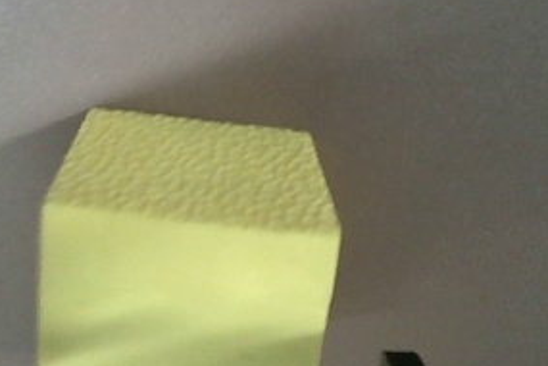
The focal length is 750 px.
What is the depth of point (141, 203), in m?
0.15
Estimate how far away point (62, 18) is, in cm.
19.5
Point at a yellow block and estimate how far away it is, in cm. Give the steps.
Location: (191, 232)
Edge pixels: (41, 282), (327, 310)
Apparent span = √((327 − 41)² + (310 − 282)²) = 287 px
Physical span ≈ 5.8 cm
Distance = focal length × physical span / apparent span = 750 × 5.8 / 287 = 15.2 cm
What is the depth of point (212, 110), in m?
0.20
